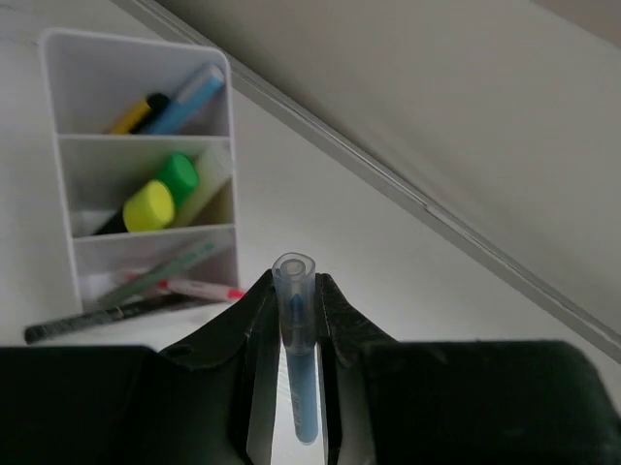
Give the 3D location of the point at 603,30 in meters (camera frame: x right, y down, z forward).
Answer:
(0.196, -0.141, 0.255)

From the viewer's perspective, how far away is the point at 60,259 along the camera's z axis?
279mm

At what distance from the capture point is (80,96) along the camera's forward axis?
0.23 m

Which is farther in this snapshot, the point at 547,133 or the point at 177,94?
the point at 547,133

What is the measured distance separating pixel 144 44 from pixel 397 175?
31.7 centimetres

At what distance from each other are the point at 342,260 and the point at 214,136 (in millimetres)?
184

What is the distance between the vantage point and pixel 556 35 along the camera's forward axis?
0.27 metres

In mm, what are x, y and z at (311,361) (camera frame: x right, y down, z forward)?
(0, 47, 144)

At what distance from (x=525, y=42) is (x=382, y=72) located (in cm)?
12.0

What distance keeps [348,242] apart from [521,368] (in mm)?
359

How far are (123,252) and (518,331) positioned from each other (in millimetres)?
441

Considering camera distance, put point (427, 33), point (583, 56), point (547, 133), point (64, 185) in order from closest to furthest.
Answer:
point (64, 185) → point (583, 56) → point (427, 33) → point (547, 133)

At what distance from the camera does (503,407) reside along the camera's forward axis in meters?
0.03

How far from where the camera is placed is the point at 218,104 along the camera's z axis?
9.48 inches

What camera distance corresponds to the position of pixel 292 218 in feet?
1.22

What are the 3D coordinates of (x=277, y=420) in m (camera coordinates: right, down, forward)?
(-0.029, 0.150, 0.309)

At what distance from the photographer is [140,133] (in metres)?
0.27

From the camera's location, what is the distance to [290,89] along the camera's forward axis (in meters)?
0.43

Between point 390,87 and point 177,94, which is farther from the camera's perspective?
point 390,87

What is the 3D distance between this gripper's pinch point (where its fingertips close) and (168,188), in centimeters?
12.6

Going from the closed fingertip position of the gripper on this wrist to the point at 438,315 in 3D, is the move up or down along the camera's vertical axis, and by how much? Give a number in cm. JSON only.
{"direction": "down", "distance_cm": 6.8}

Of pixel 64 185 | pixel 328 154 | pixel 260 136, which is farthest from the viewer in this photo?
pixel 328 154

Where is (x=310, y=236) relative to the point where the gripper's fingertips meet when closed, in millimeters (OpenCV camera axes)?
(4, -17, 225)

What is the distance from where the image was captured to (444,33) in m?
0.30

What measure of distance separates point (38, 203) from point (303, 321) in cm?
25.9

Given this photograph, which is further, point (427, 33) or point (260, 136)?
point (260, 136)

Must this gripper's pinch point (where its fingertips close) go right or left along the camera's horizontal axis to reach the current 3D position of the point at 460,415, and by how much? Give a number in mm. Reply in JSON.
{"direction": "right", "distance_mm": 18}
